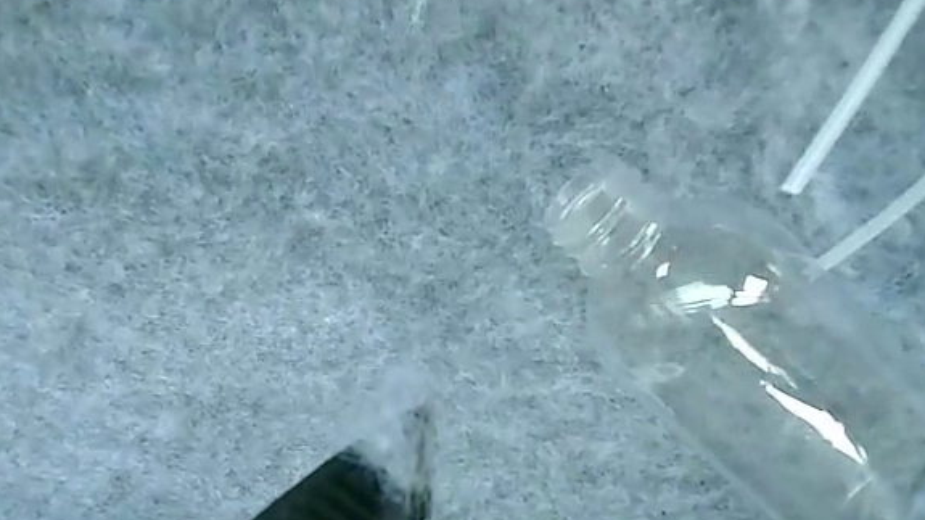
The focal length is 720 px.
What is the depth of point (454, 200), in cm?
15.0
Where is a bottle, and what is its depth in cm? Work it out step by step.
Position in the image: (711, 314)
Opposite edges: (679, 422), (813, 277)
Apparent span = √((813 − 679)² + (422 − 277)²) = 197 px
Real span ≈ 4.5 cm
Depth = focal length × real span ÷ apparent span = 720 × 4.5 ÷ 197 = 16.4 cm
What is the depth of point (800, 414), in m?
0.169
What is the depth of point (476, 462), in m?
0.184
